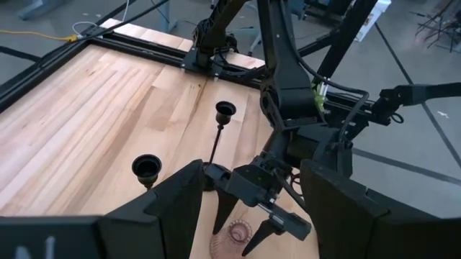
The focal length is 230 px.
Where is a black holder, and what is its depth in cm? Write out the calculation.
Location: (146, 166)
Endpoints: (137, 178), (158, 158)
Span in pixels = √((158 − 137)² + (178 − 158)²) = 29 px
True span ≈ 3.2 cm
Distance = focal length × true span / span in pixels = 230 × 3.2 / 29 = 25.4 cm
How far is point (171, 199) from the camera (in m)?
0.068
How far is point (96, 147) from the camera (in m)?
0.502
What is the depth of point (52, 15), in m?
2.374
